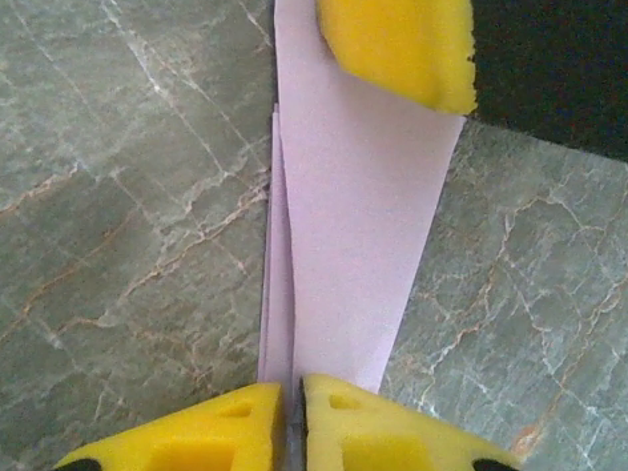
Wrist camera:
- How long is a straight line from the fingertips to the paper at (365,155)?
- About 0.048 meters.
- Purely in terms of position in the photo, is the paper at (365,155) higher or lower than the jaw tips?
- Higher.
